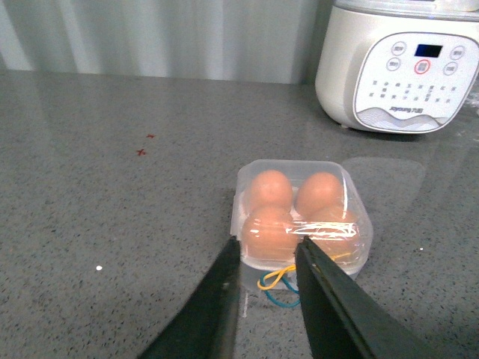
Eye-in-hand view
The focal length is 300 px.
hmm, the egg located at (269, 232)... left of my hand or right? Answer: right
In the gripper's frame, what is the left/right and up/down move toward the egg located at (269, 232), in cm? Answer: right by 1.2 cm, then down by 6.3 cm
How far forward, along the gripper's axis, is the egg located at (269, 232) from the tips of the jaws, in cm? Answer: ~8.5 cm
